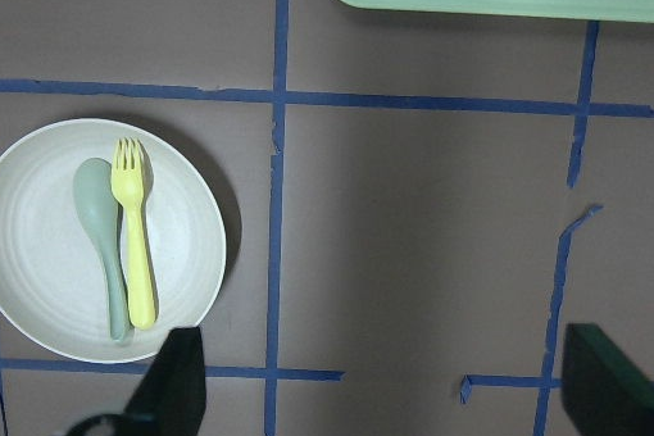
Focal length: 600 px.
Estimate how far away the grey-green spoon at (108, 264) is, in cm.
48.4
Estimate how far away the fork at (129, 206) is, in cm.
48.1
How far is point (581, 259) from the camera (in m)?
0.495
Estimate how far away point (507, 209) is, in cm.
48.5
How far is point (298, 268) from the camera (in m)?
0.496
